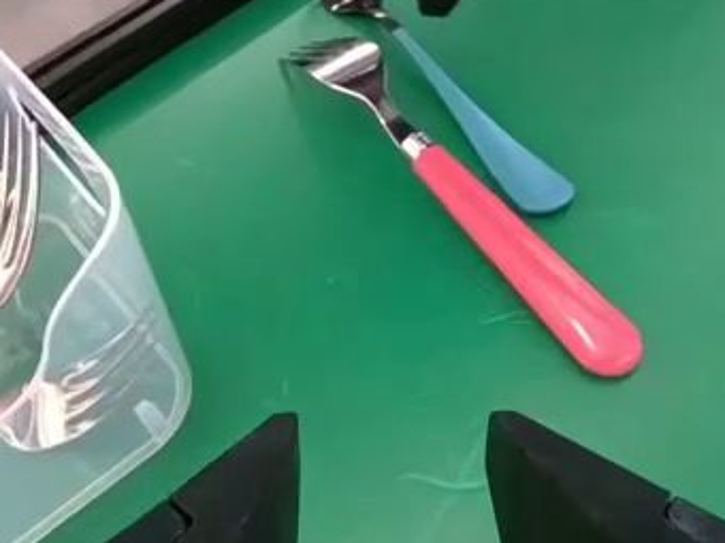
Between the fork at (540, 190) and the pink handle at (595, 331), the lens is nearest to the pink handle.
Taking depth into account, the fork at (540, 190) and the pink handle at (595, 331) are 6.0 centimeters apart.
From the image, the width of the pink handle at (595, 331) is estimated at 1.6 centimeters.
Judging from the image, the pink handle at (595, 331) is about 9.7 centimeters long.
